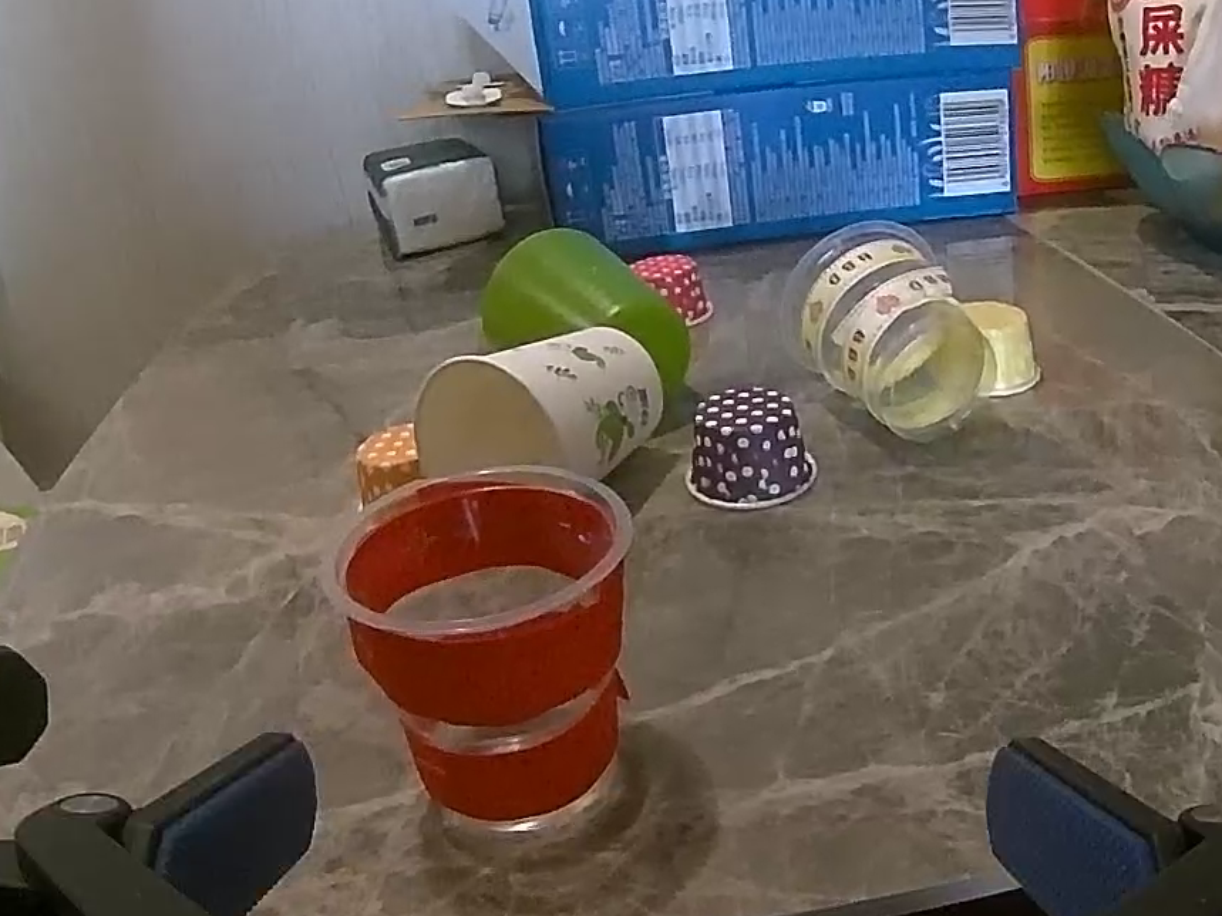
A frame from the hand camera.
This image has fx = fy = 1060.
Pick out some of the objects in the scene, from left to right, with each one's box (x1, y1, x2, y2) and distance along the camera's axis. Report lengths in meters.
clear red plastic cup: [329, 467, 633, 822], 0.229 m
clear plastic cup: [400, 673, 625, 839], 0.250 m
white paper cup: [414, 327, 664, 478], 0.370 m
green cup: [479, 228, 690, 398], 0.453 m
blue cardboard box: [539, 67, 1014, 255], 0.644 m
red polka dot cupcake liner: [630, 255, 713, 327], 0.550 m
purple polka dot cupcake liner: [687, 387, 817, 509], 0.380 m
clear plastic cup: [781, 220, 990, 441], 0.400 m

